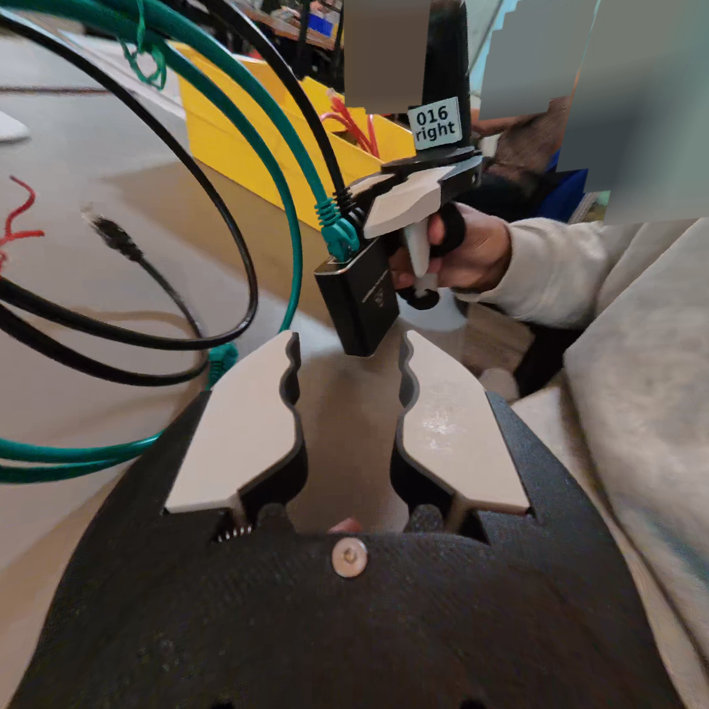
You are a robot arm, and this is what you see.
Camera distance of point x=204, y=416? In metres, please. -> 0.083 metres or so.
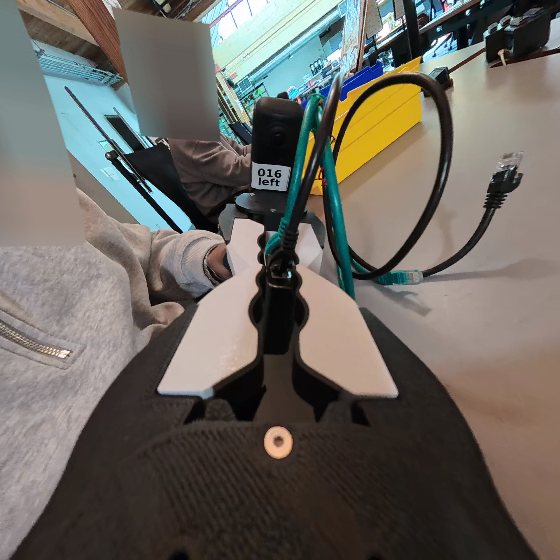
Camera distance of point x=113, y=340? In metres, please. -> 0.214 metres or so.
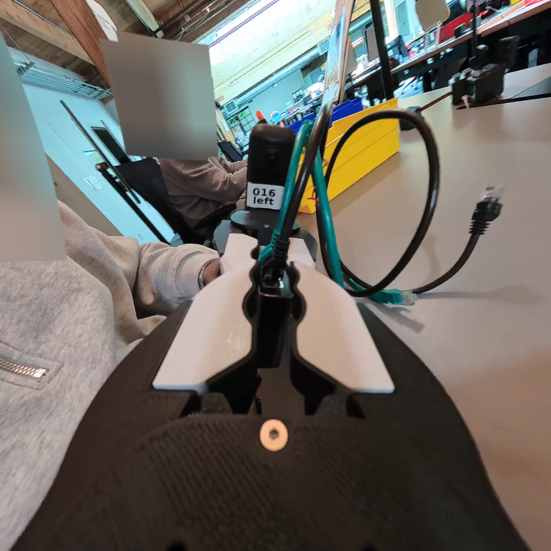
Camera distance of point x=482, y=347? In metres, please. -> 0.162 metres or so.
